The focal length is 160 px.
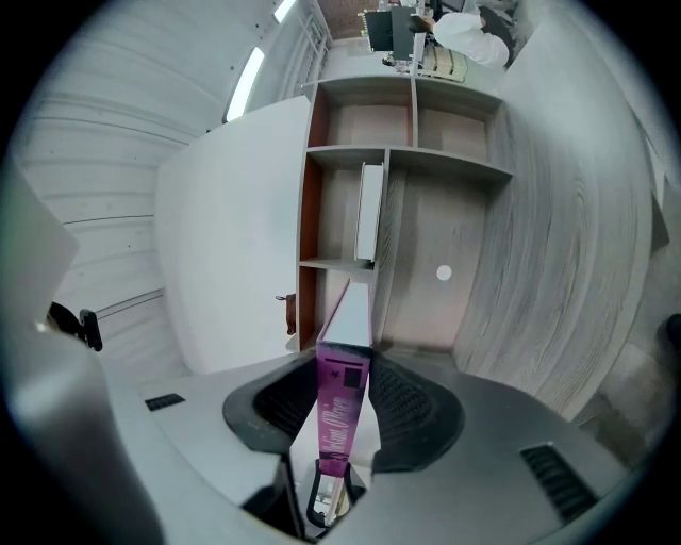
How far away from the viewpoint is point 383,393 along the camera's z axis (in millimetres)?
75

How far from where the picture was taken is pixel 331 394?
0.093m

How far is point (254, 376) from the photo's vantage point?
2.33 inches

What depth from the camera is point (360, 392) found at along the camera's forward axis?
0.090m

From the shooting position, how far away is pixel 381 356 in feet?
0.274

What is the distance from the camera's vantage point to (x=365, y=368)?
86mm

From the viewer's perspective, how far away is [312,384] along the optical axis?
0.087 m
